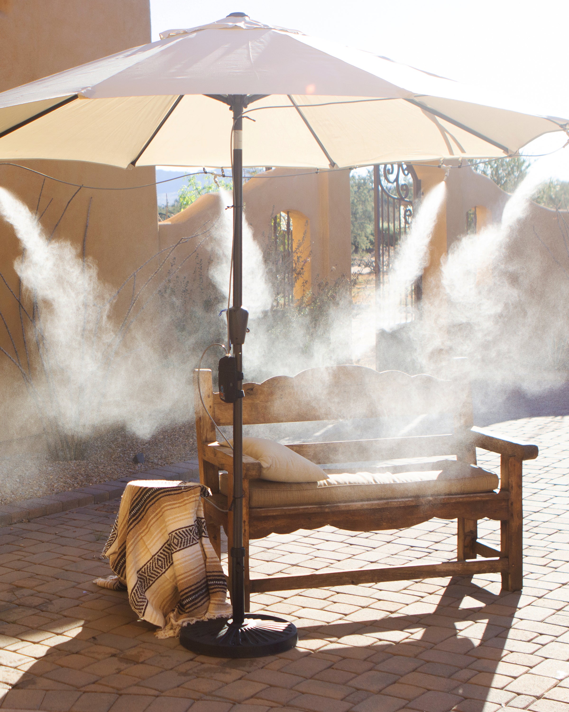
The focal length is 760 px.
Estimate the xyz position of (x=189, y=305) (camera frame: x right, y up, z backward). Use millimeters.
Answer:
(-930, 497, -7508)

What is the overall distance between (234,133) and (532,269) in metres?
10.0

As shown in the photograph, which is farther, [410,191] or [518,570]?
[410,191]

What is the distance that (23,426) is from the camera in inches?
237

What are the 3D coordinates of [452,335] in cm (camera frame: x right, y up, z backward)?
(241, 30, -1096)

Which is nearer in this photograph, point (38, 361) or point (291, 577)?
point (291, 577)

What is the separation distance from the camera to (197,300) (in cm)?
764

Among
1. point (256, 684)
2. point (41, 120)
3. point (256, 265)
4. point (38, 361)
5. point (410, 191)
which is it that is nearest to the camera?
point (256, 684)

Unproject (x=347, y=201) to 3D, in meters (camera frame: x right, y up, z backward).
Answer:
(0.83, 2.04, -10.14)

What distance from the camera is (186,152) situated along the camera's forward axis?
13.0 ft

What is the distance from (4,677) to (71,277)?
14.1 ft

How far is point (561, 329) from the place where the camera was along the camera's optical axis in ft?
38.4

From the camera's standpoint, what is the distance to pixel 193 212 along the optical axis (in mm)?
8367

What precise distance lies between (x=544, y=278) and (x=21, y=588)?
10311 millimetres

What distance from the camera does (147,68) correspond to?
229cm

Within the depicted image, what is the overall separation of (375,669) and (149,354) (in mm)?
4944

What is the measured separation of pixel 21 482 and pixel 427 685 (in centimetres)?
345

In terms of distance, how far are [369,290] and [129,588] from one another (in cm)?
1919

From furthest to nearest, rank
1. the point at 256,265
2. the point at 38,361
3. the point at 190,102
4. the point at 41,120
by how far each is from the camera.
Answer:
1. the point at 256,265
2. the point at 38,361
3. the point at 190,102
4. the point at 41,120

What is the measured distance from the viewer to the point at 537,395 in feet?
30.5

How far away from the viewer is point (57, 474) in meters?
5.35

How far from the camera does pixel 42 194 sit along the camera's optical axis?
6.15 m

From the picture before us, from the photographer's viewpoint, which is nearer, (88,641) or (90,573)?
(88,641)
